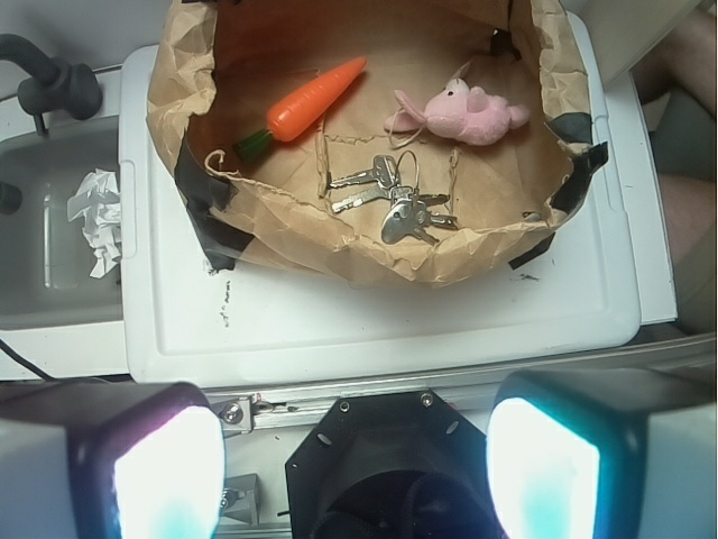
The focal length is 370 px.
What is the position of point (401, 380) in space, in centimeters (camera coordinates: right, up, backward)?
(4.6, -8.1, -28.5)

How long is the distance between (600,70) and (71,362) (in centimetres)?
52.2

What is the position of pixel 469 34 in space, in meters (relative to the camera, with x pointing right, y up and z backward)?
(0.107, 0.201, -0.296)

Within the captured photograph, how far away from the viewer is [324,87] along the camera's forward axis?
0.285 m

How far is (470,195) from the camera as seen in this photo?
297 mm

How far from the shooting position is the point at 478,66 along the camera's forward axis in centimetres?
29.7

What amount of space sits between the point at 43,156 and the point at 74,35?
114 mm

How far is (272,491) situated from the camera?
27.8 cm

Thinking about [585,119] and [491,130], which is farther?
[491,130]

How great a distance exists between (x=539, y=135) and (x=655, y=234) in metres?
0.136

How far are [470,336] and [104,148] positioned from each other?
358 mm

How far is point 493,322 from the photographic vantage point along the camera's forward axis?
11.30 inches

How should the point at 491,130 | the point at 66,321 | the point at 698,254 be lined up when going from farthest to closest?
the point at 698,254
the point at 66,321
the point at 491,130

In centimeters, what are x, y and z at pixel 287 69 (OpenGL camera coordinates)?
(-4.6, 17.5, -30.8)

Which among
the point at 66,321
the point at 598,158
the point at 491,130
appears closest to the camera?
the point at 598,158

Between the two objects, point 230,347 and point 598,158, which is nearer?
point 598,158

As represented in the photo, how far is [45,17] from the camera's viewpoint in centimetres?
26.6

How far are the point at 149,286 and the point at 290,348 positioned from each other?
4.91 inches

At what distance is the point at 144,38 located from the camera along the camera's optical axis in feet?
1.020

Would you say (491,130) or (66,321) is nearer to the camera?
(491,130)

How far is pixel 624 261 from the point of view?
11.42 inches

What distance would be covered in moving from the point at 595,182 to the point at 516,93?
0.325ft

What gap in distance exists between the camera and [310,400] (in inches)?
11.21
